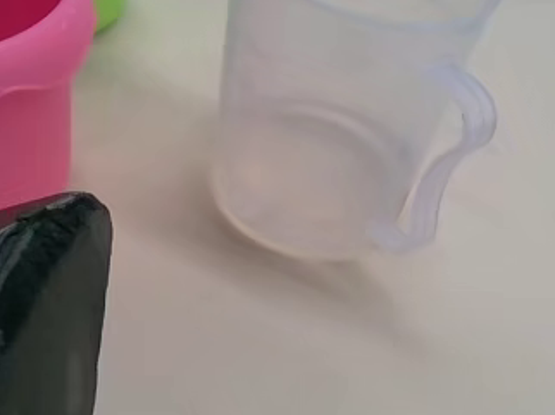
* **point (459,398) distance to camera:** 20.7 centimeters
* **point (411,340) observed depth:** 22.2 centimeters
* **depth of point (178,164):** 26.3 centimeters
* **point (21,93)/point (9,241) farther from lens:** point (21,93)
